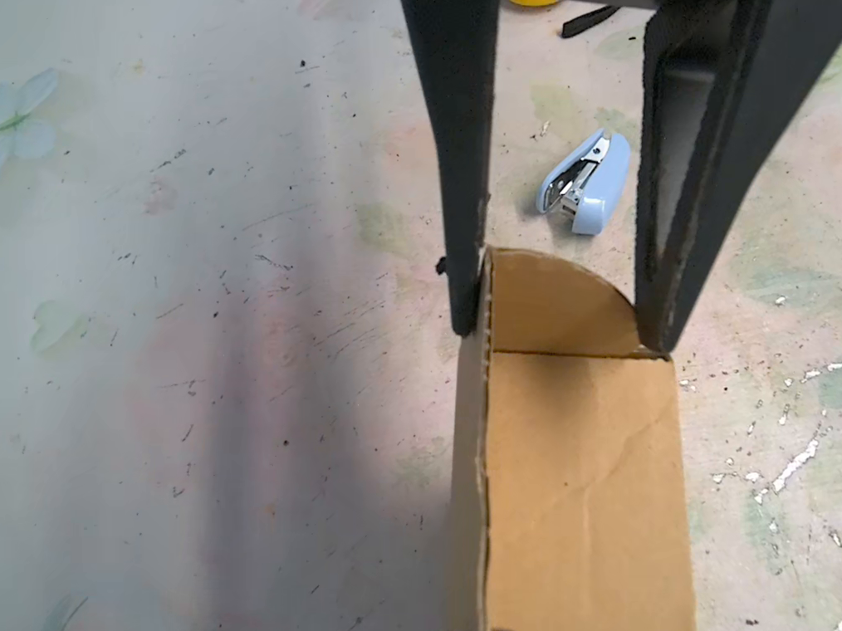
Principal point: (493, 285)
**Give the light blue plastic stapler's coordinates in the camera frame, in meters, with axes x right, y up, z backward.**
0.061, 0.077, -0.316

